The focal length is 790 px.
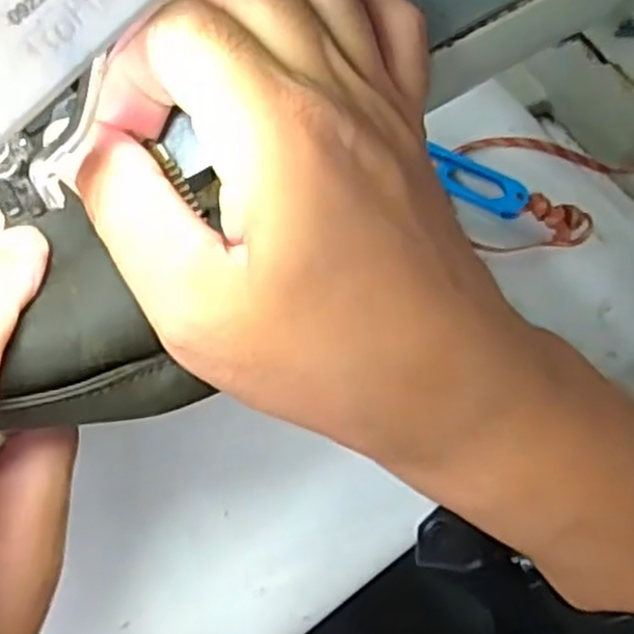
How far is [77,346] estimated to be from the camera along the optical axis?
0.195 m

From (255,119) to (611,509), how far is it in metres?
0.122

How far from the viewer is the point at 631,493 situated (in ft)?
0.634

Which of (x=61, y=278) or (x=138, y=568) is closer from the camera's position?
(x=61, y=278)

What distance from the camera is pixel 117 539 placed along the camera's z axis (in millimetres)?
316

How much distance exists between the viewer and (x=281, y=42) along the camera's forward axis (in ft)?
0.610

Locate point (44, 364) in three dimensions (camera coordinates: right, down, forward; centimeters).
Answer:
(-6.7, 1.1, 19.4)

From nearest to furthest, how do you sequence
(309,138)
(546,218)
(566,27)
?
(309,138)
(566,27)
(546,218)

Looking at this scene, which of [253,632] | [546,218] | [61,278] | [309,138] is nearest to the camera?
[309,138]

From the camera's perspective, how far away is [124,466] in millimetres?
320

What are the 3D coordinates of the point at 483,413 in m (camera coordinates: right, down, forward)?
(0.038, 0.021, 0.180)

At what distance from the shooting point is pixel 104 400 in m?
0.199

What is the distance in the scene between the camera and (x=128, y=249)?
186 mm

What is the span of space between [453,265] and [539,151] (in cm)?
20.3

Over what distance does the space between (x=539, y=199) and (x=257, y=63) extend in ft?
0.679

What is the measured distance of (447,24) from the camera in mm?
230

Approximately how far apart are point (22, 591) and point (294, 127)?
0.432 feet

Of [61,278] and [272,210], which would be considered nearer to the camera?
[272,210]

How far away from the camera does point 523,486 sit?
7.33 inches

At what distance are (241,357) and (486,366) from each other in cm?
5.6

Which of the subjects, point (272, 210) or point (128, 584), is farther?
point (128, 584)

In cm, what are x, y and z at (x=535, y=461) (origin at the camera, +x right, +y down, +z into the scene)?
(5.0, 3.3, 18.4)
